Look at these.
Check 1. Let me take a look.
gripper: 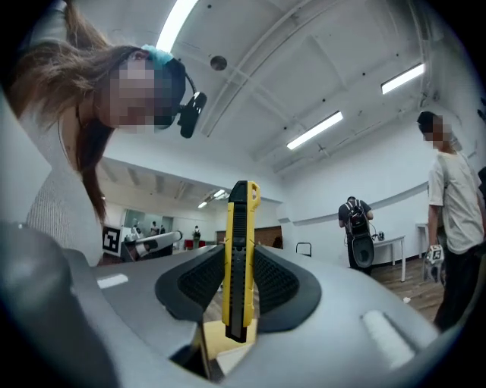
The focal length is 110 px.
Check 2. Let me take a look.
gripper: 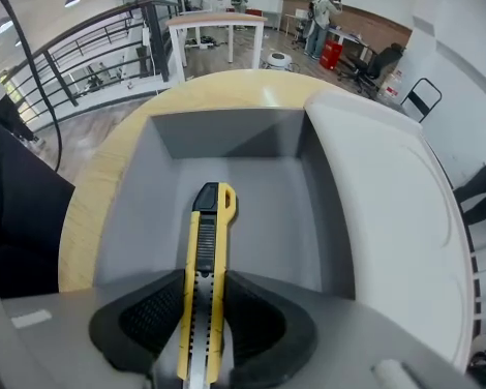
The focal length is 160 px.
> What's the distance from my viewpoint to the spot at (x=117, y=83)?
~1.32m
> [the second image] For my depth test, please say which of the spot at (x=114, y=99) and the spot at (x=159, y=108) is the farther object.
the spot at (x=114, y=99)
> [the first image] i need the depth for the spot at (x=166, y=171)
~1.69m
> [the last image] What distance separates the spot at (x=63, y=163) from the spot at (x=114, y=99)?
~0.90m
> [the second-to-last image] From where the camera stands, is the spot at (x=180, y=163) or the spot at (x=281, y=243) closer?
the spot at (x=180, y=163)
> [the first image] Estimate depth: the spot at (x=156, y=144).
~1.70m
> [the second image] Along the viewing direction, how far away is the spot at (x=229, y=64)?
~1.91m
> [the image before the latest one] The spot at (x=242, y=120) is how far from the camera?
~2.17m
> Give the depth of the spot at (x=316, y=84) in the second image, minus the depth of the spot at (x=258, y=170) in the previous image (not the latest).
-2.74m
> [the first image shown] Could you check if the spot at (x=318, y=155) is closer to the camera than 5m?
yes
